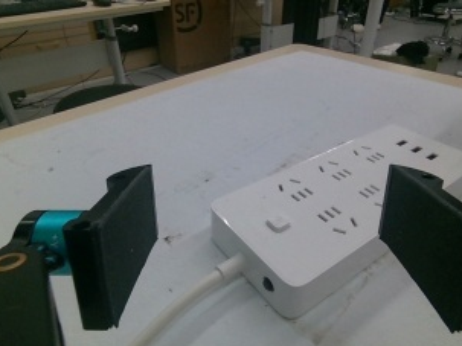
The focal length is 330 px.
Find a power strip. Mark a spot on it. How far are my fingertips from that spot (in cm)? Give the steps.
Where the fingertips would meet: pixel (267, 204), depth ≈ 11.4 cm
Power strip: pixel (299, 220), depth ≈ 21.0 cm
Forward = object depth − fingertip depth = 21.0 − 11.4 = 9.6 cm
Right of the fingertips ≈ 2.8 cm
Down from the fingertips ≈ 1.6 cm
Distance = √(forward² + right² + down²) = √(9.6² + 2.8² + 1.6²) = 10.1 cm
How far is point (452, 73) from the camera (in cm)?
248.3
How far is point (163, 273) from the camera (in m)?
0.213
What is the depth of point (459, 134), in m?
0.369
